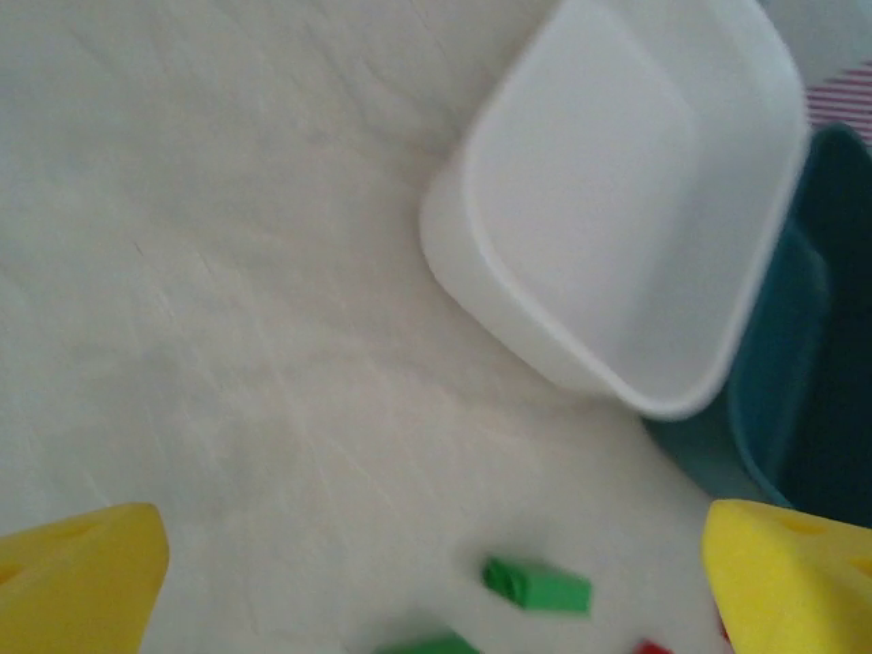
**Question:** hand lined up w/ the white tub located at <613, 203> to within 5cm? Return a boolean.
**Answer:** false

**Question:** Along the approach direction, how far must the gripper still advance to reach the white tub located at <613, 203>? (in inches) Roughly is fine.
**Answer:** 10in more.

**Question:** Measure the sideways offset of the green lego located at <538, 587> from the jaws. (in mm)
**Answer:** Roughly 48mm right for the green lego located at <538, 587>.

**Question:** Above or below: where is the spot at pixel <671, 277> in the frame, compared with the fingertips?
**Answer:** In the frame, the spot at pixel <671, 277> is above the fingertips.

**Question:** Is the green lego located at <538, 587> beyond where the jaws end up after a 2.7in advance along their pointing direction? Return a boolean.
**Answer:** true

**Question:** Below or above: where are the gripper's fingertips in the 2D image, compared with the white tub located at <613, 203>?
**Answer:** The gripper's fingertips appear below the white tub located at <613, 203> in the 2D image.

